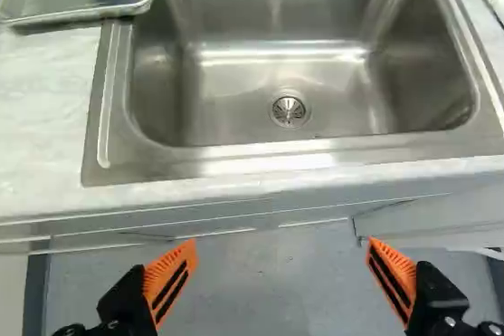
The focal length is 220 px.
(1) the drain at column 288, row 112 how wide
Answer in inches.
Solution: 3.3in
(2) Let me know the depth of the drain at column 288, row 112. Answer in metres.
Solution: 0.535m
